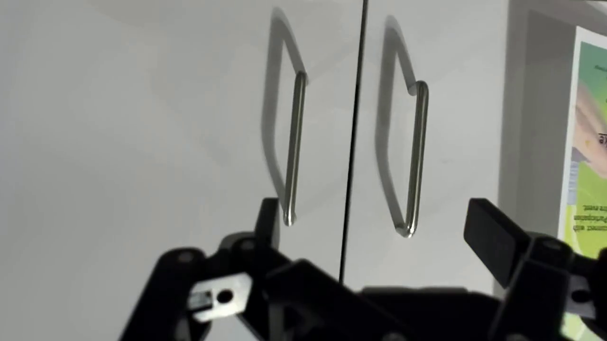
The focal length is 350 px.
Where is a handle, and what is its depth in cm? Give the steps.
Pixel: (405, 228)
Endpoints: (405, 236), (421, 81)
Apparent size = √((421 − 405)² + (236 − 81)²) = 156 px
True size ≈ 10.8 cm
Depth = focal length × true size / apparent size = 350 × 10.8 / 156 = 24.2 cm
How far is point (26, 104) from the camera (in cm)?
25.4
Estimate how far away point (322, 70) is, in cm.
26.1
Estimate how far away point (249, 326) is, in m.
0.111
